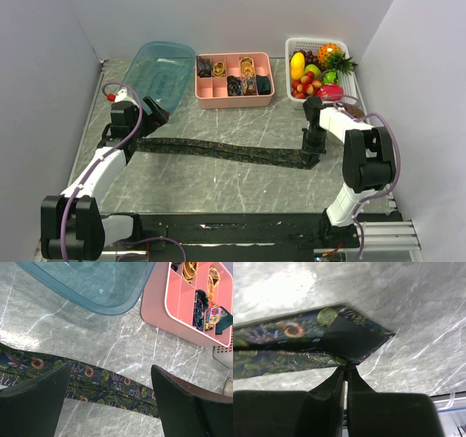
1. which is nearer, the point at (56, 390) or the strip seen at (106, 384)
the point at (56, 390)
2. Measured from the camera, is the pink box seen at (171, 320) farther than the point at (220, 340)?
no
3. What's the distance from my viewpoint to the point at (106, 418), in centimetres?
29.0 cm
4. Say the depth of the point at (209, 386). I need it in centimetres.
51.8 cm
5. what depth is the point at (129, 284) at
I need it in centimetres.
33.1 cm
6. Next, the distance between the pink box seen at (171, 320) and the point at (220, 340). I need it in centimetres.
25.2 cm
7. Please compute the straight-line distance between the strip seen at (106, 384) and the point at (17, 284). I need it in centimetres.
22.6 cm
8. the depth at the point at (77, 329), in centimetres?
26.3 cm
